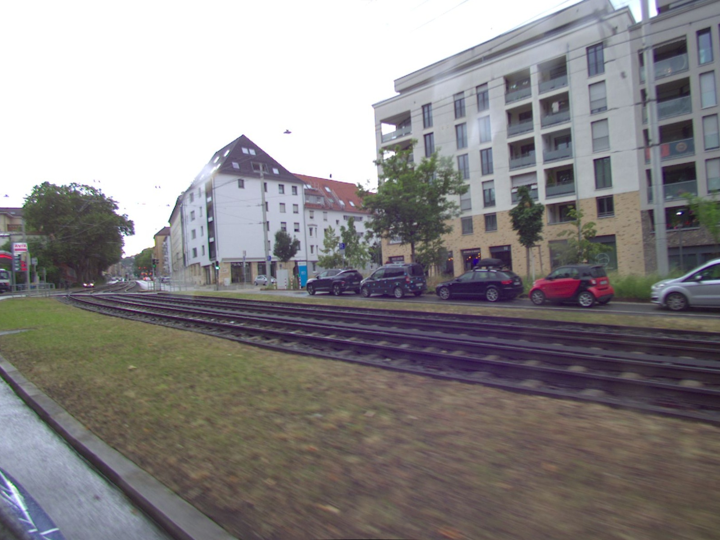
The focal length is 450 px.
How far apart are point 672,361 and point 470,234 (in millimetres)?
36175

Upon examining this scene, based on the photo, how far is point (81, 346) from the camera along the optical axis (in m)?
8.28

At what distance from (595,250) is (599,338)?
20.7 m

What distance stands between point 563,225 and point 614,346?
31.5 m

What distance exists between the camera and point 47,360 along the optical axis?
724 cm

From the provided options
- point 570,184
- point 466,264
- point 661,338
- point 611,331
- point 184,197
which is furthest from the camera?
point 184,197

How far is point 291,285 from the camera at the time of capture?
125 feet

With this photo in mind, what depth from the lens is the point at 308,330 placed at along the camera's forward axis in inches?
423

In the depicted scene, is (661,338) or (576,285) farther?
(576,285)

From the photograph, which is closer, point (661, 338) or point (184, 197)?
point (661, 338)

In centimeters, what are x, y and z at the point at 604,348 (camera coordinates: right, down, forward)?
(419, 131, 760)

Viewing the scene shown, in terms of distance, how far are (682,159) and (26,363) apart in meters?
37.5

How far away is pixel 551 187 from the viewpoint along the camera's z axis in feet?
121

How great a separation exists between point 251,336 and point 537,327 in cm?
673

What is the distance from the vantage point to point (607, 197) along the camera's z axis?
34.2 meters

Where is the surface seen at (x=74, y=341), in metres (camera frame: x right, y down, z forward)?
(-5.59, 1.36, 8.92)

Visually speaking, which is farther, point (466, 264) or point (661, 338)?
point (466, 264)

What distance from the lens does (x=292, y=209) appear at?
249 feet

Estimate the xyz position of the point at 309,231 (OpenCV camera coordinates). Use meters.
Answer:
(-8.74, -6.62, 78.27)

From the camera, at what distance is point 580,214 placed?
3530 cm

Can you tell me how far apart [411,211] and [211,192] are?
51.3 m

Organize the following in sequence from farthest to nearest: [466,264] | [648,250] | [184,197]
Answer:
[184,197] > [466,264] > [648,250]

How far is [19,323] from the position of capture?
13215 millimetres
